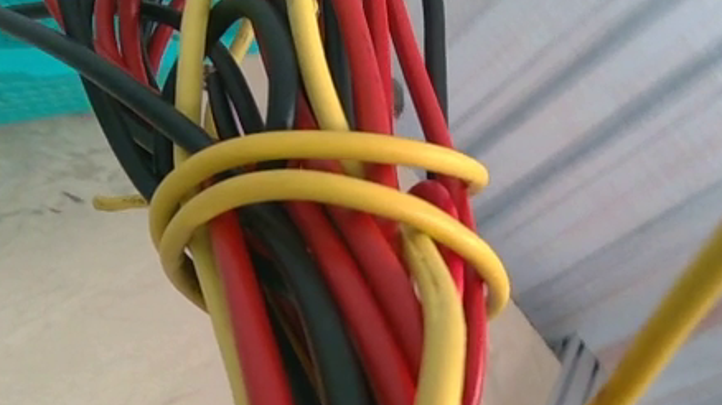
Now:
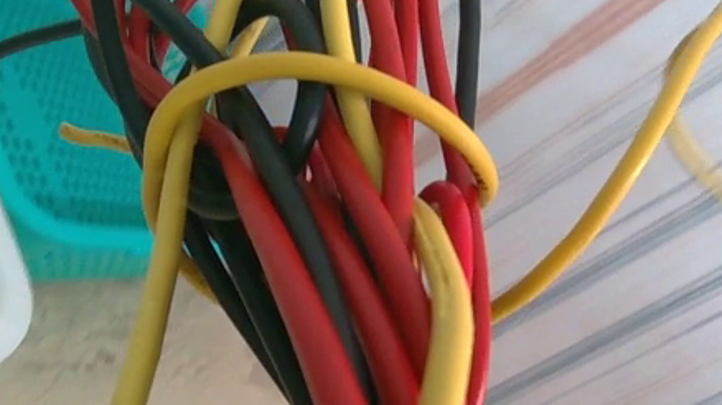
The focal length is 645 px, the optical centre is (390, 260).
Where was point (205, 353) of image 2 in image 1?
hidden
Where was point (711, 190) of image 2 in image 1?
out of view
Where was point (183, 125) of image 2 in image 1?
moved
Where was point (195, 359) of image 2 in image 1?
hidden
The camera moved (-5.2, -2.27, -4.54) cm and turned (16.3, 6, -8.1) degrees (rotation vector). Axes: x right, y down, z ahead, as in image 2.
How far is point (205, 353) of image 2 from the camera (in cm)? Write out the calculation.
Same point in image 1: hidden, so can't triangulate
Depth by eye ~ 49.5 cm
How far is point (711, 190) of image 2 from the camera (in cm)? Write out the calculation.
Same point in image 1: out of view, so can't triangulate
Depth by eye ~ 67.2 cm
